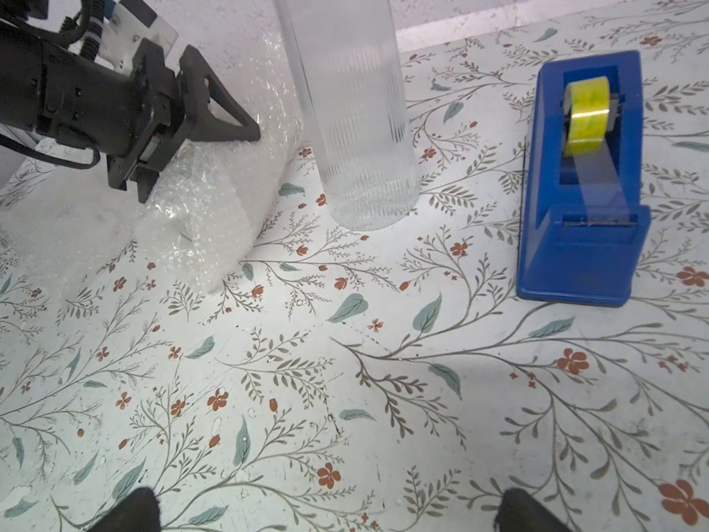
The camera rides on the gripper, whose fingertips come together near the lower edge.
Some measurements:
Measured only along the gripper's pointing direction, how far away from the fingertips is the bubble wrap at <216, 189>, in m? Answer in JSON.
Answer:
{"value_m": 0.231}
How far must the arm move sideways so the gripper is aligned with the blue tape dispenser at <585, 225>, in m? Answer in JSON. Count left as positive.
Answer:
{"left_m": -0.133}
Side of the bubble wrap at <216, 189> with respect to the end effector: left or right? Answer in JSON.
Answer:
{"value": "left"}
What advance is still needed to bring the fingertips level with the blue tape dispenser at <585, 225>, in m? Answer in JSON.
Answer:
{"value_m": 0.124}
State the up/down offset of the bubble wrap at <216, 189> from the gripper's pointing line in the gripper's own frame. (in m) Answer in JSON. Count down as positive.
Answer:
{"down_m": -0.042}
